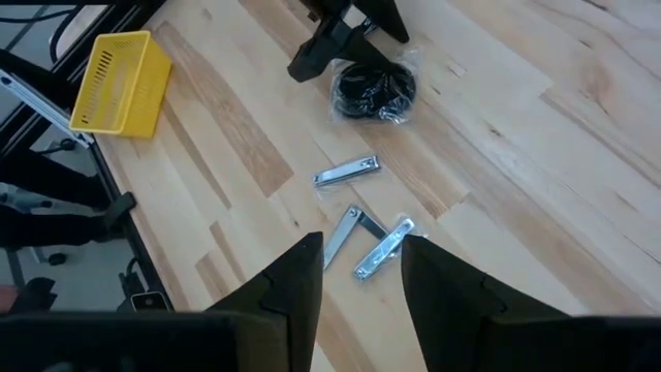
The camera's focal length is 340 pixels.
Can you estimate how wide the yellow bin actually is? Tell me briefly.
12.1 cm, roughly.

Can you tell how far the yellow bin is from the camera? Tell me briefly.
Around 51.2 cm.

